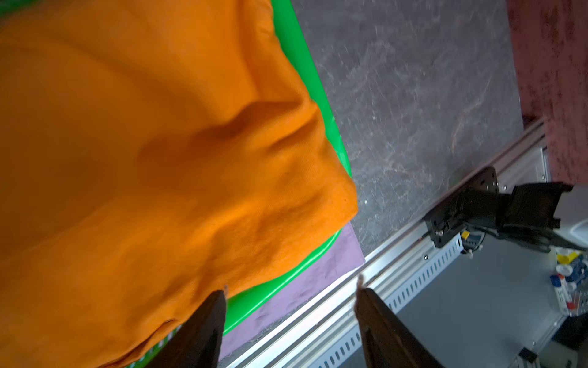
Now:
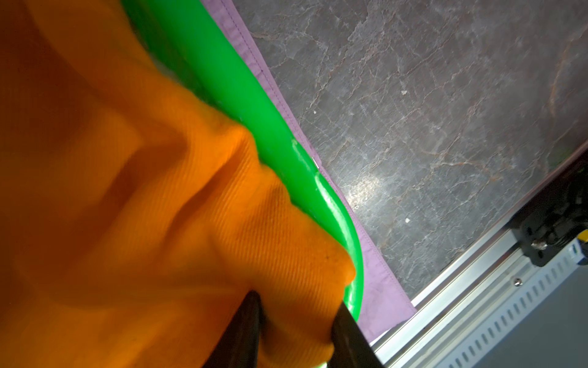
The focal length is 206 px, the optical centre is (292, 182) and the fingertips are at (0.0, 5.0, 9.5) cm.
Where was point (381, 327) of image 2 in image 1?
[343, 269]
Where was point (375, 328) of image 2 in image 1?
[339, 269]
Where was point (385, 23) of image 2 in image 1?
[368, 73]
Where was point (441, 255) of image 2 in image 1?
[383, 231]
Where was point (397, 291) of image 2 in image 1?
[355, 244]
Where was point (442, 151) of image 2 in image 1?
[391, 161]
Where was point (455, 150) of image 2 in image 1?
[398, 162]
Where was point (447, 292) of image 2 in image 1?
[385, 257]
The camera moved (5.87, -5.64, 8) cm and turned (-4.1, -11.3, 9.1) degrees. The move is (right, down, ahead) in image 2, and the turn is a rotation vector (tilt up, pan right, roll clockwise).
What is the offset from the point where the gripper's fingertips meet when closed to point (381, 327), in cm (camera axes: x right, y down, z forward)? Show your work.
Match in image 1: (343, 269)
Lens distortion: small
With the camera's turn undone = (343, 269) rotated by (4.1, 11.3, -9.1) degrees = (400, 245)
Parallax in y = 245 − 327 = -82 px
Pixels from centre = 245 − 182 = 63 px
Depth = (focal length × move down − pixels from centre × move ahead) / parallax = (206 × (-5.64) − 63 × 8) / (-82) = (-1161.84 − 504) / (-82) = -1665.84 / (-82) = 20.3 cm
Right of the camera ≈ 8.8 cm
Down from the camera ≈ 13.5 cm
From the fingertips = (right, down, depth) − fingertips = (8.8, 13.5, 20.3) − (0.0, 5.0, 9.5) = (8.8, 8.5, 10.8) cm
Between the fingers? no
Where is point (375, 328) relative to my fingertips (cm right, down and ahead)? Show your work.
Match in image 1: (339, 269)
Lens distortion: small
With the camera's turn undone = (339, 269) rotated by (4.1, 11.3, -9.1) degrees = (395, 246)
Parallax in y = 246 − 328 = -82 px
Pixels from centre = 246 − 182 = 64 px
Depth = (focal length × move down − pixels from centre × move ahead) / parallax = (206 × (-5.64) − 64 × 8) / (-82) = (-1161.84 − 512) / (-82) = -1673.84 / (-82) = 20.4 cm
Right of the camera ≈ 8.3 cm
Down from the camera ≈ 13.6 cm
From the fingertips = (right, down, depth) − fingertips = (8.3, 13.6, 20.4) − (0.0, 5.0, 9.5) = (8.3, 8.6, 10.9) cm
Between the fingers? no
